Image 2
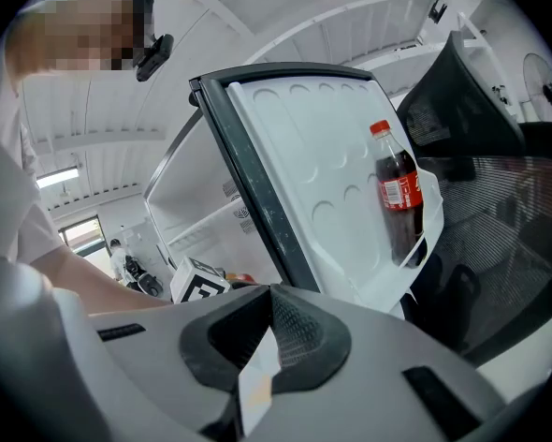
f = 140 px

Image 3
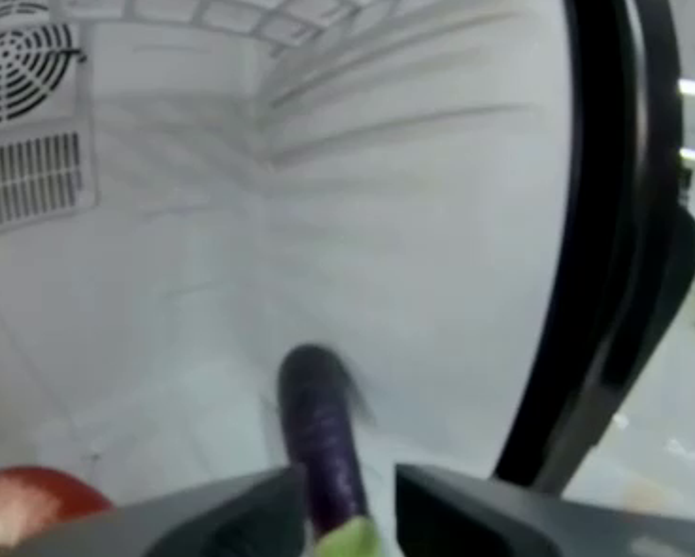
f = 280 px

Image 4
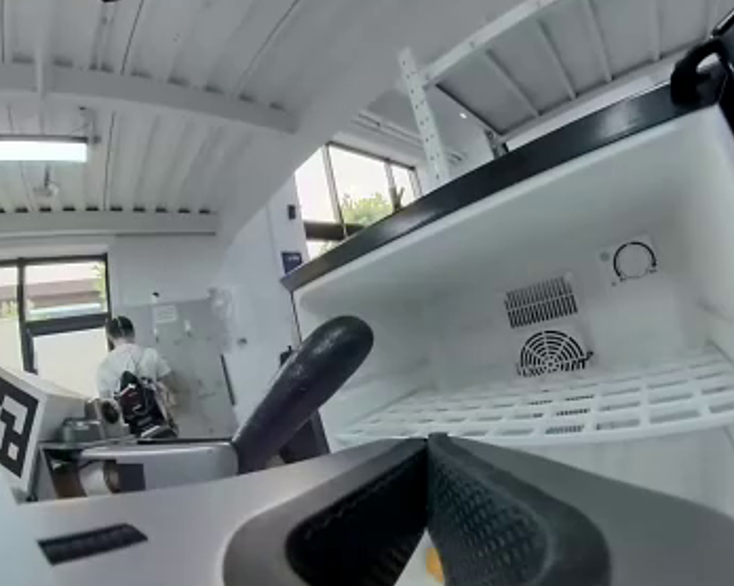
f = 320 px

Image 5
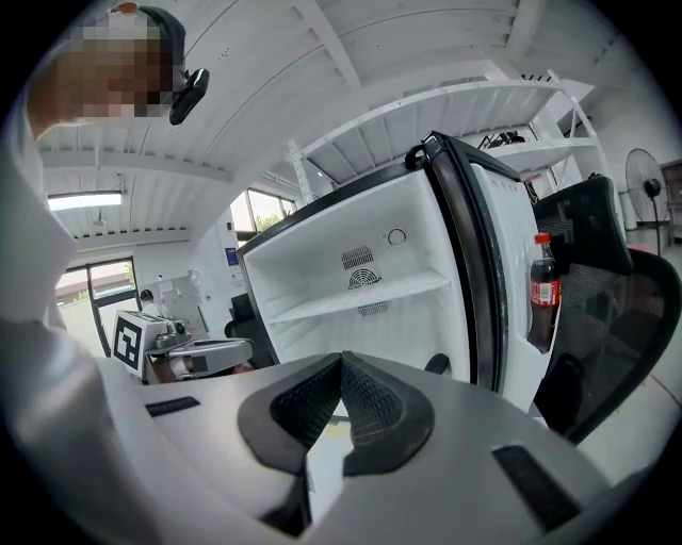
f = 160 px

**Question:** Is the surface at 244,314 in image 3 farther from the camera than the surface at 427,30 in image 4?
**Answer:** Nope.

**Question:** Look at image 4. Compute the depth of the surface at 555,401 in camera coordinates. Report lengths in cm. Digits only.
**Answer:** 22.2

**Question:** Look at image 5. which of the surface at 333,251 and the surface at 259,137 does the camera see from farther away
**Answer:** surface at 259,137

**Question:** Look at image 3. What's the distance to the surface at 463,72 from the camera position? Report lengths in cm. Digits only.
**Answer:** 10.2

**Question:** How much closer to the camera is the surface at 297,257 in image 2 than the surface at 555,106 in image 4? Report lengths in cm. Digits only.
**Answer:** 83.8

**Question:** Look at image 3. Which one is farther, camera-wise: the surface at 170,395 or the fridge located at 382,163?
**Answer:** surface at 170,395

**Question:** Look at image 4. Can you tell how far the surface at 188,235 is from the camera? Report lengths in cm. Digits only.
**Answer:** 331.4

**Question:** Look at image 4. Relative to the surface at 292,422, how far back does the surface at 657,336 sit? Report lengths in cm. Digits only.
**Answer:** 3.4

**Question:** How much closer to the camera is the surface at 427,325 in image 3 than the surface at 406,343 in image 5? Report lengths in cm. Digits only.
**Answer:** 28.3

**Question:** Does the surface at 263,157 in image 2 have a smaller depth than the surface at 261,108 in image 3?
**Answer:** Yep.

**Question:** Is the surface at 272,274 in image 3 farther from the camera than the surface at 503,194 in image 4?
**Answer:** Yep.

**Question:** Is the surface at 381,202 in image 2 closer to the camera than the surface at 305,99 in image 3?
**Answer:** Nope.

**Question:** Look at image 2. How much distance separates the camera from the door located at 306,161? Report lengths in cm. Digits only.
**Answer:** 17.0

